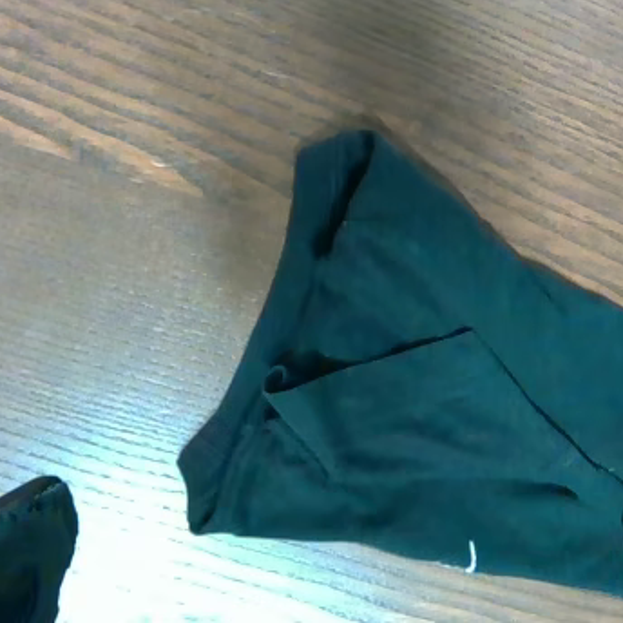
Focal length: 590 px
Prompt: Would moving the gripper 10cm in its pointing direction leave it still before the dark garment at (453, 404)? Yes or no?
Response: Yes

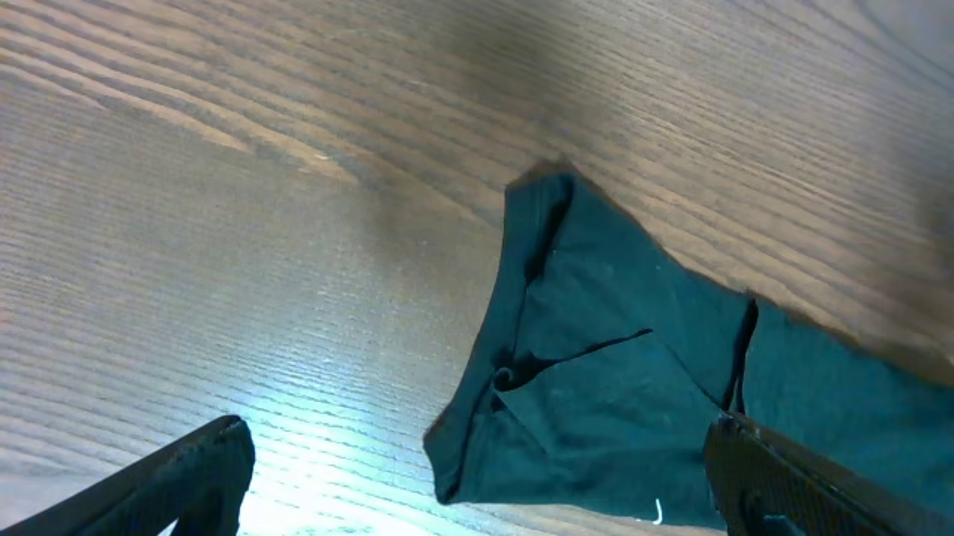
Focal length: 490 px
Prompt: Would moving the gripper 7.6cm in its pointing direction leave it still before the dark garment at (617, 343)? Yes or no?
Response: Yes

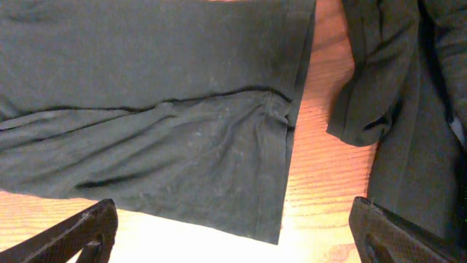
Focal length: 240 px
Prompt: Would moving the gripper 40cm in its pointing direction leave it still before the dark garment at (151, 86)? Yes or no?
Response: No

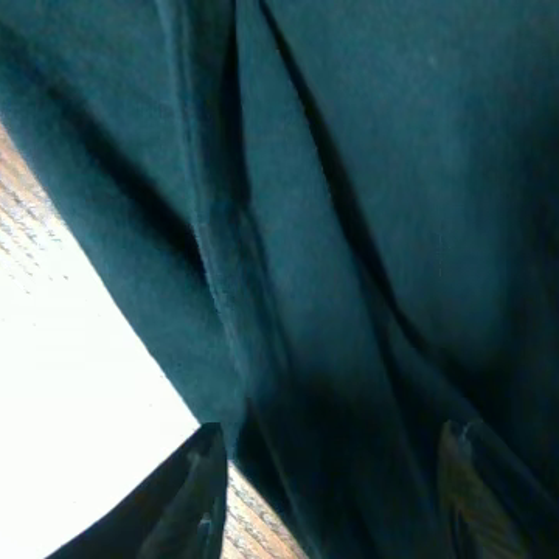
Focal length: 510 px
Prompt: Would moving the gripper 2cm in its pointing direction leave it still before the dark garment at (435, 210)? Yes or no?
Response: Yes

